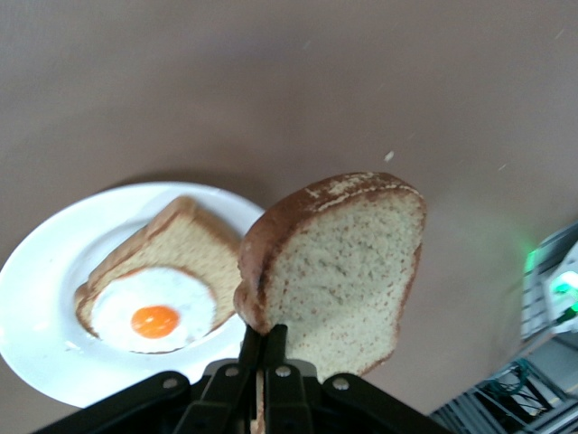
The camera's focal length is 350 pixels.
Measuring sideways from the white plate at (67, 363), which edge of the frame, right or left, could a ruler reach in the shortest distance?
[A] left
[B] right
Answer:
A
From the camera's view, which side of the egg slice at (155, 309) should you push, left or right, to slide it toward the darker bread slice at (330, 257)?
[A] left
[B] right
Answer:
A
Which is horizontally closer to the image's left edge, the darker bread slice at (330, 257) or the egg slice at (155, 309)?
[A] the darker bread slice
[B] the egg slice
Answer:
B
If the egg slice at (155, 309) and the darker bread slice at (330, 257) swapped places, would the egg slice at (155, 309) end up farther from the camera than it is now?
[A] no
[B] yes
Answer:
A
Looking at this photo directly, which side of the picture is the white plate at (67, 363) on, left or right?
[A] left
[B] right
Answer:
A
